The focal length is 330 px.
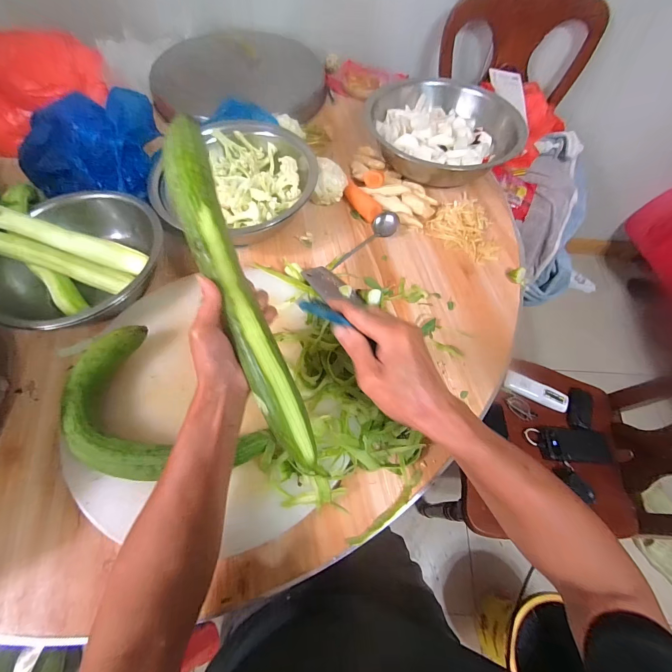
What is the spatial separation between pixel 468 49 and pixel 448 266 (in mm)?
728

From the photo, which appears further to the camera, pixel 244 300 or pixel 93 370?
pixel 93 370

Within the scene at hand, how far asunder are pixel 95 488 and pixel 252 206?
48.0cm

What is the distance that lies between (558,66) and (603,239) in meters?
0.78

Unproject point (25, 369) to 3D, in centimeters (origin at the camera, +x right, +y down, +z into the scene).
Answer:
(-47.6, 5.2, 50.8)

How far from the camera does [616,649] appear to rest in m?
0.66

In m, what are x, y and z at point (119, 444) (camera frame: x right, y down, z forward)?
(-0.260, 0.131, 0.398)

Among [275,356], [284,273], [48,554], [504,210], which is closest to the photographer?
[275,356]

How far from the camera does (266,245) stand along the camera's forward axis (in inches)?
25.33

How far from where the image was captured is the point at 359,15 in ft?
2.96

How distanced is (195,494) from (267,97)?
917 mm

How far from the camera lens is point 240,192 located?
1.906 feet

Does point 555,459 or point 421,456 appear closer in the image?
point 421,456

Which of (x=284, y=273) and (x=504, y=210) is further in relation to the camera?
(x=504, y=210)

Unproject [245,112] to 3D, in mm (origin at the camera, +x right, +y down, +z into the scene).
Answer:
(-188, -463, 686)

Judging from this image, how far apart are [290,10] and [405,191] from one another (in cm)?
68.3

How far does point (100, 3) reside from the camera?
3.030 feet

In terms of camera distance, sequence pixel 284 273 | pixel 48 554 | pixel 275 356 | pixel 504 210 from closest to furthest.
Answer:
1. pixel 275 356
2. pixel 48 554
3. pixel 284 273
4. pixel 504 210

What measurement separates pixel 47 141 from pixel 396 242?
0.65 meters

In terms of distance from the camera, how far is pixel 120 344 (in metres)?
0.47

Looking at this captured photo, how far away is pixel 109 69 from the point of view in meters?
0.80

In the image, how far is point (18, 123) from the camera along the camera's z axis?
2.307ft

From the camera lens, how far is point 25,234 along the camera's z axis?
0.51 m
